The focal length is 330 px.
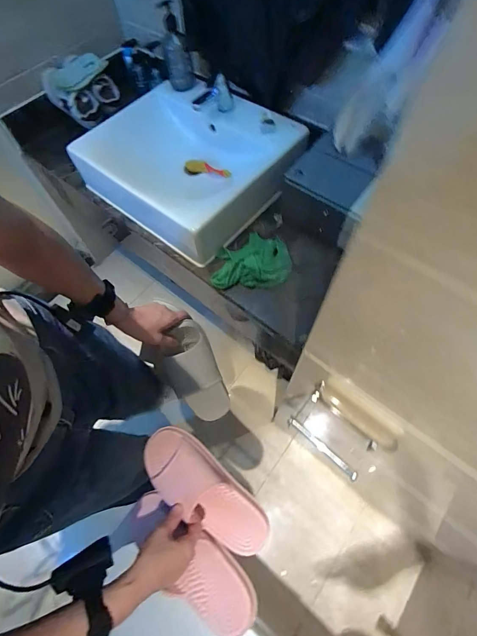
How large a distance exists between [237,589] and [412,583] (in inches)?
30.63

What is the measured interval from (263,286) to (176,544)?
47.5 cm

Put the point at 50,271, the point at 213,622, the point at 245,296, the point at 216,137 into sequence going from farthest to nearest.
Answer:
the point at 216,137, the point at 245,296, the point at 213,622, the point at 50,271

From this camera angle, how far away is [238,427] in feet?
4.157

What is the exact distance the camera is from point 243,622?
55.5 cm

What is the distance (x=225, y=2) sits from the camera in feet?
2.244

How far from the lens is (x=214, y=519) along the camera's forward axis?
614 mm

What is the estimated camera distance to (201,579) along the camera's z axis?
1.923 feet

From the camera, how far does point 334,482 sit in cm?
115.9

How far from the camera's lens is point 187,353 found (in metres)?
0.646

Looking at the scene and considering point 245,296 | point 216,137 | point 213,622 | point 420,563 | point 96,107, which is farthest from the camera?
point 420,563

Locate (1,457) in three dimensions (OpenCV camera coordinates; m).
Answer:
(-0.172, 0.097, 0.251)

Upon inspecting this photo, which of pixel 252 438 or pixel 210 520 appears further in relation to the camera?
pixel 252 438

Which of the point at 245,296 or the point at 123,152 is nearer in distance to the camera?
the point at 245,296

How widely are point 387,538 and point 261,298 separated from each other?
0.912m

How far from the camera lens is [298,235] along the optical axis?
808 mm

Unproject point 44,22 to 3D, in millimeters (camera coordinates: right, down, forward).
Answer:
(-595, -910, 894)

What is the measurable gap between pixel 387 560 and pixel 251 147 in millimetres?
1258

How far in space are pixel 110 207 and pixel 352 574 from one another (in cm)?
127.8

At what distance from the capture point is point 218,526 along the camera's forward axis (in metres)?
0.612

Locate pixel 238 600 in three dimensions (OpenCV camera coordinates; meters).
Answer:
(-0.001, 0.422, 0.566)

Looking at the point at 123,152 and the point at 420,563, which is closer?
the point at 123,152

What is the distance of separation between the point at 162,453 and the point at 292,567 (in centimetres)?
75.7
